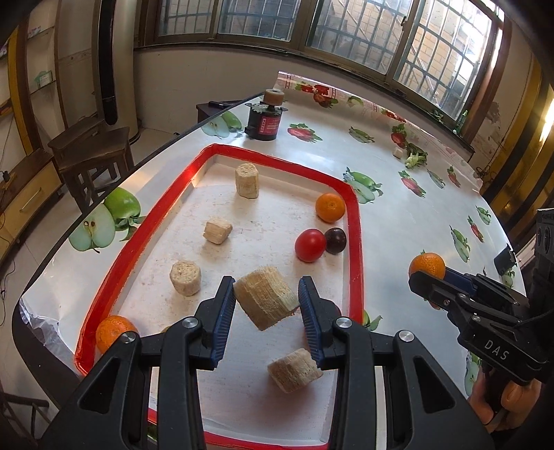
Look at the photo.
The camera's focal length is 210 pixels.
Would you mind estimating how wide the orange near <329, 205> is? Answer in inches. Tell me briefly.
Roughly 1.4in.
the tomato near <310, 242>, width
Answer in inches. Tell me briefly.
About 1.3in, judging by the image.
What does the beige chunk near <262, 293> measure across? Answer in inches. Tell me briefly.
1.0in or so.
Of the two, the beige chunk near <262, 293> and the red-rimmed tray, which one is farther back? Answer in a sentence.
I think the red-rimmed tray.
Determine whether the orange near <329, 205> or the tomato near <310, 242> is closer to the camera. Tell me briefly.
The tomato, it seems.
